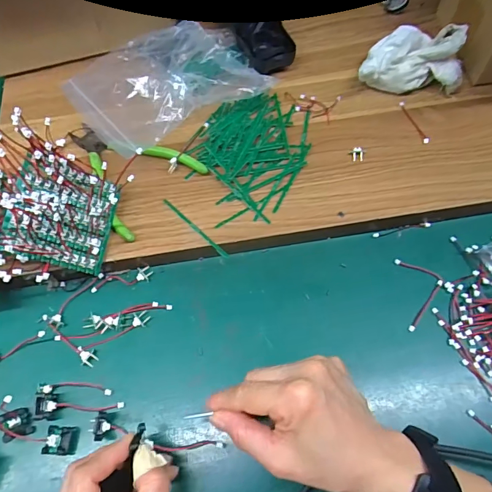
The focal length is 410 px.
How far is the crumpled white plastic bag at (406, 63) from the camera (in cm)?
43.1
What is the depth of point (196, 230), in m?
0.379
